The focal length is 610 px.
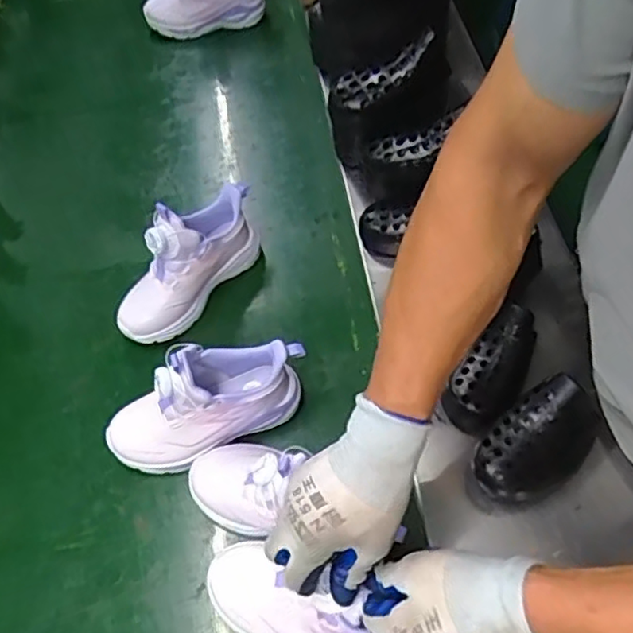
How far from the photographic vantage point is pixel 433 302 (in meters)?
0.41

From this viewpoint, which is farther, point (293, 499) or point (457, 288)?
point (293, 499)

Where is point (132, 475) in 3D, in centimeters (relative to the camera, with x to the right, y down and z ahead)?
(-19.6, 16.9, 64.6)

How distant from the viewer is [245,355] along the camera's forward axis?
63.6cm

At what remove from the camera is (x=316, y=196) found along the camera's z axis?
84.4 centimetres

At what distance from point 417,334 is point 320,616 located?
252mm

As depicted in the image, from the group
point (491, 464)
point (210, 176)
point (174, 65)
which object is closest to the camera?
point (491, 464)

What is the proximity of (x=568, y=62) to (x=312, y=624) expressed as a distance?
45.0cm

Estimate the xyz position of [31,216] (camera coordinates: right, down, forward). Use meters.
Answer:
(-0.403, -0.141, 0.858)

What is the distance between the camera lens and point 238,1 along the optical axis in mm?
1086

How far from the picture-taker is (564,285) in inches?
27.84

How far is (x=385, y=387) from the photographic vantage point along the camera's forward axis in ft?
1.45

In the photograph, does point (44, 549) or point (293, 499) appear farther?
point (44, 549)

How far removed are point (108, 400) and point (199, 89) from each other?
591mm

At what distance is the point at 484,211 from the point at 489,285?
52mm

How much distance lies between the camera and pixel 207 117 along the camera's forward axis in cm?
98.2

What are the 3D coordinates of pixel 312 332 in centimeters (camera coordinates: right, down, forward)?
(-0.4, 2.0, 72.8)

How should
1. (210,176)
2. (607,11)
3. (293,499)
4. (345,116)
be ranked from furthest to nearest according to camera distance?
1. (210,176)
2. (345,116)
3. (293,499)
4. (607,11)

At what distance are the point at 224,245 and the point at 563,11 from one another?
1.568 ft

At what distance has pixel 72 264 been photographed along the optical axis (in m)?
0.80

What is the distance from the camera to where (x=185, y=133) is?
0.96m

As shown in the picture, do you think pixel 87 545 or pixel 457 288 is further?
pixel 87 545

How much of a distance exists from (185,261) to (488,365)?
1.141 feet
